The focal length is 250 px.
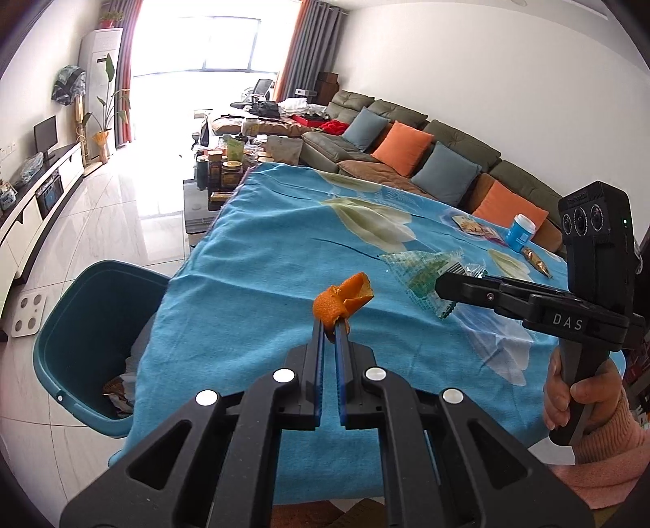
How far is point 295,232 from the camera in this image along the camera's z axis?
287 mm

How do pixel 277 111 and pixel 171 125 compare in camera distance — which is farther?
pixel 171 125

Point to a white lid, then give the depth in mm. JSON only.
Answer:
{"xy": [525, 221], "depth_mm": 421}

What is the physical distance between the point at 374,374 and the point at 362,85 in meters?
3.40

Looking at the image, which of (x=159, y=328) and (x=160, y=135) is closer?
(x=159, y=328)

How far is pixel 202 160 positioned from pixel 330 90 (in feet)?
9.12

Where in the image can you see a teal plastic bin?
(81,325)

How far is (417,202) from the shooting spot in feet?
1.51

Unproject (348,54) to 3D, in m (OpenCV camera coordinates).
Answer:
(0.286, -2.955, 2.636)

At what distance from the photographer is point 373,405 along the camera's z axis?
6.8cm

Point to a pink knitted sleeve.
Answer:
(609, 459)

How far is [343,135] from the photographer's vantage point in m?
2.22

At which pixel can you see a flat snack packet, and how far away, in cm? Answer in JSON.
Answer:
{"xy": [473, 228], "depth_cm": 43.3}

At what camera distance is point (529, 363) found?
0.688ft

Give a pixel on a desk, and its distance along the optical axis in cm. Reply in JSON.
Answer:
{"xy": [260, 284], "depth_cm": 21.3}

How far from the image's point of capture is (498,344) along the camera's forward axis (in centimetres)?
22.0

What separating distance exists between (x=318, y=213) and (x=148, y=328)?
0.28 meters

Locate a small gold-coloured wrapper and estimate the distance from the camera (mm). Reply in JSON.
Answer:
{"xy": [536, 262], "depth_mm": 418}

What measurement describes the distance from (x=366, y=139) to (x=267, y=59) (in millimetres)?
3503

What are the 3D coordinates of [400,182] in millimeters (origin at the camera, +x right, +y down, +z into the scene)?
(490, -537, 1595)

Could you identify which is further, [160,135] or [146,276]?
[160,135]

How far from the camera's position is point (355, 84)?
2683 millimetres
